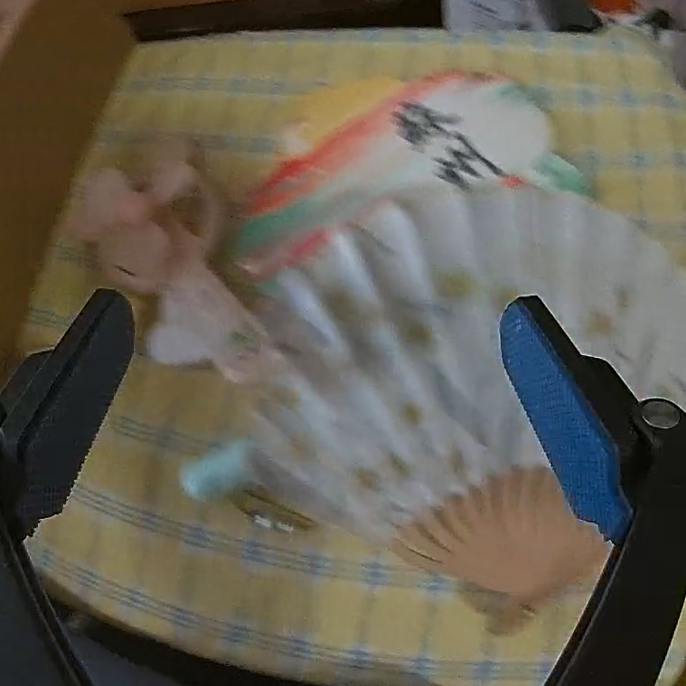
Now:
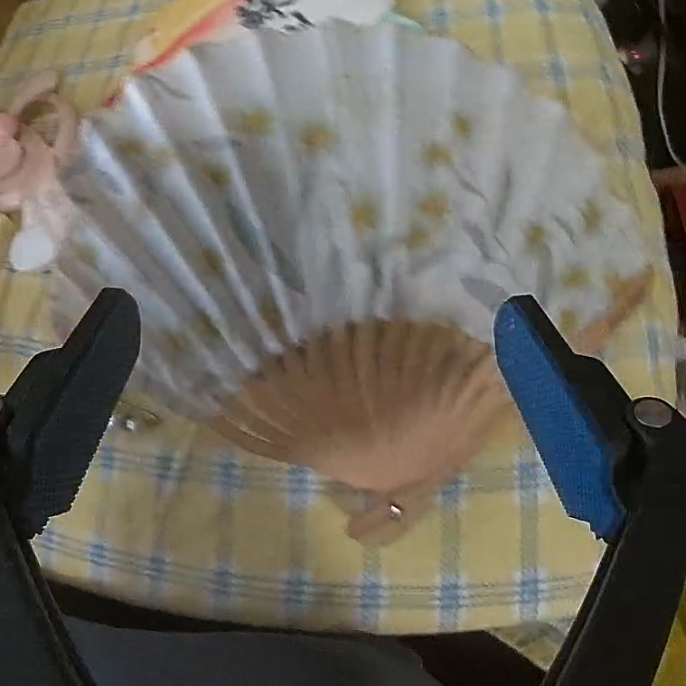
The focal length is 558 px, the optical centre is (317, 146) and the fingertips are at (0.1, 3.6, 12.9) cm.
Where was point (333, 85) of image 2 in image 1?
[524, 252]
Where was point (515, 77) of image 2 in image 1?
[665, 250]
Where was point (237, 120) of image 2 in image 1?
[442, 283]
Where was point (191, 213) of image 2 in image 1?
[398, 373]
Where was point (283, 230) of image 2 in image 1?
[478, 391]
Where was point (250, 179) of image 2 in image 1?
[455, 345]
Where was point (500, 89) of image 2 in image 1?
[653, 262]
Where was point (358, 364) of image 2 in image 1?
[519, 500]
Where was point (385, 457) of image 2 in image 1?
[522, 568]
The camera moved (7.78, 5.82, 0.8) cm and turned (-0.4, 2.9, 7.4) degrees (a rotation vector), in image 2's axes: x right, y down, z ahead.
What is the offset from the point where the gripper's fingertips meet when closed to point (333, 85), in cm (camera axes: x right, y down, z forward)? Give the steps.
Match in image 1: (524, 252)
Lens distortion: too large to triangulate
Depth by eye ≈ 22.3 cm
Right of the camera = (x - centre x) * depth / focal length = (333 - 317) * 22.3 / 558 = 0.6 cm
Down from the camera = (y - centre y) * depth / focal length = (85 - 146) * 22.3 / 558 = -2.4 cm
Offset = (right, down, depth) - fingertips = (0.6, -2.4, 22.3) - (0.1, 3.6, 12.9) = (0.5, -6.0, 9.4) cm
Between the fingers? no
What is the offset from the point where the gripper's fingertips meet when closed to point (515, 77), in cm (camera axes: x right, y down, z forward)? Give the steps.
Match in image 1: (665, 250)
Lens distortion: too large to triangulate
Depth by eye ≈ 23.1 cm
Right of the camera ≈ 8.7 cm
Down from the camera ≈ -3.0 cm
Offset = (right, down, depth) - fingertips = (8.7, -3.0, 23.1) - (0.1, 3.6, 12.9) = (8.6, -6.6, 10.2) cm
Between the fingers? no
